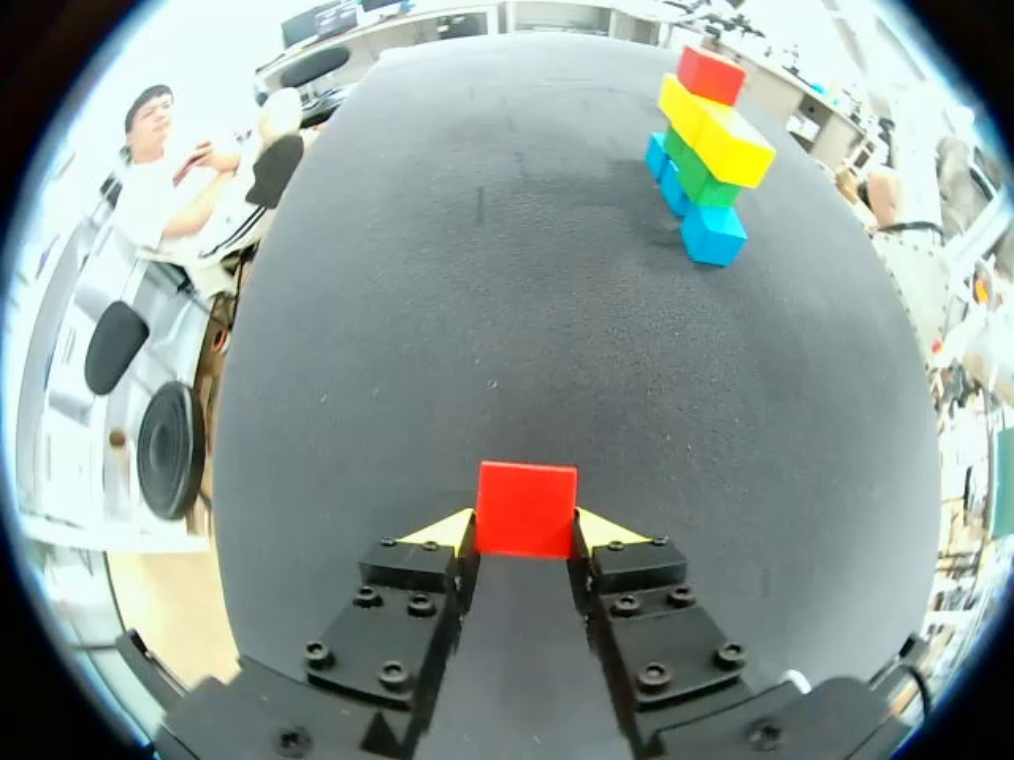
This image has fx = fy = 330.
### Depth comparison between the red cube at (x=526, y=505) and the green cube at (x=709, y=193): which is farther?
The farther one is the green cube.

### I'm about to grab the red cube at (x=526, y=505). How wide is it (meters)?
Around 0.031 m across.

### How far is the green cube at (x=709, y=193) located from the yellow cube at (x=734, y=151) (meters)?
roughly 0.040 m

### Please report the distance between the lens and the yellow cube at (x=734, y=151). I need it in meters.
Estimated at 0.109 m.

